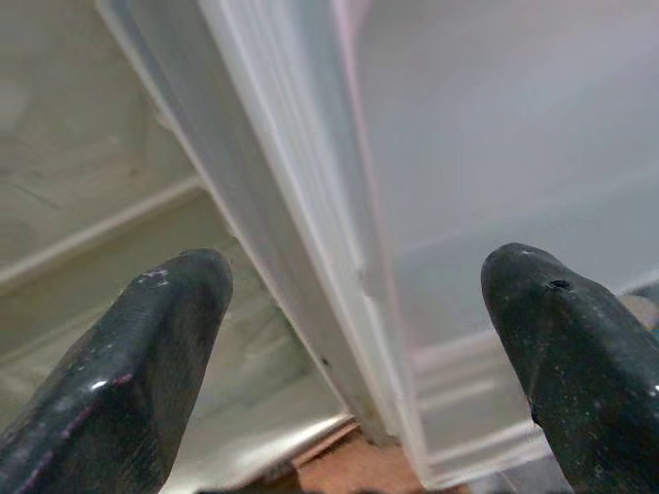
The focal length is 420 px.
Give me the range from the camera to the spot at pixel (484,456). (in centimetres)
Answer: Roughly 42.5 cm.
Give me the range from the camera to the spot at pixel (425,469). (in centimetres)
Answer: Roughly 41.6 cm.
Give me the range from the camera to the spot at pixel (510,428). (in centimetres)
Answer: Roughly 39.9 cm.
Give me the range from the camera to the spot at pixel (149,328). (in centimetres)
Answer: Roughly 6.4 cm.
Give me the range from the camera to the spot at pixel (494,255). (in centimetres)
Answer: Roughly 10.0 cm.
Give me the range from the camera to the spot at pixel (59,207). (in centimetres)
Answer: Roughly 37.2 cm.
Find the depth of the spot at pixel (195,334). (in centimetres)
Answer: The spot at pixel (195,334) sits about 8.0 cm away.
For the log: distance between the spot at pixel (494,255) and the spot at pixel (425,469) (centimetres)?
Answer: It comes to 38.8 cm.
